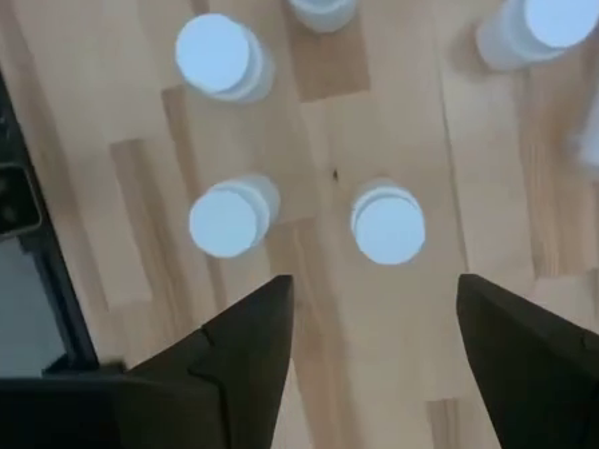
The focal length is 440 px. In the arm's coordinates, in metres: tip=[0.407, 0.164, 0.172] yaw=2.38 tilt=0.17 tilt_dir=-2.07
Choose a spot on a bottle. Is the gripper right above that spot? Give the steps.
Bottle: at (389, 229)
Spot straight below the gripper: (368, 211)
Error right in the picture ≈ 0.010 m
Error up in the picture ≈ -0.009 m
Picture right, in the arm's axes = (cos(yaw), sin(yaw)) = (cos(2.38), sin(2.38)) = (-0.724, 0.690)
Picture up, in the arm's axes = (-sin(yaw), cos(yaw)) = (-0.690, -0.724)
Move = error right × picture right + error up × picture up = 0.010 × (-0.724, 0.690) + (-0.009) × (-0.690, -0.724) = (-0.001, 0.013) m
New position = tip + move = (0.407, 0.164) + (-0.001, 0.013) = (0.406, 0.177) m
Length of the move = √((-0.001)² + 0.013²) = 0.013 m
Lined up (within 0.02 m)? 0.013 < 0.02, so yes
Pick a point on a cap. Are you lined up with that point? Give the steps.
Cap: at (214, 46)
Spot straight below the gripper: (368, 211)
Error right in the picture ≈ -0.075 m
Error up in the picture ≈ 0.078 m
Picture right, in the arm's axes = (cos(yaw), sin(yaw)) = (cos(2.38), sin(2.38)) = (-0.724, 0.690)
Picture up, in the arm's axes = (-sin(yaw), cos(yaw)) = (-0.690, -0.724)
Move = error right × picture right + error up × picture up = -0.075 × (-0.724, 0.690) + 0.078 × (-0.690, -0.724) = (0.000, -0.108) m
New position = tip + move = (0.407, 0.164) + (0.000, -0.108) = (0.407, 0.056) m
Length of the move = √(0.000² + (-0.108)²) = 0.108 m
Lined up (within 0.02 m)? 0.108 ≥ 0.02, so no
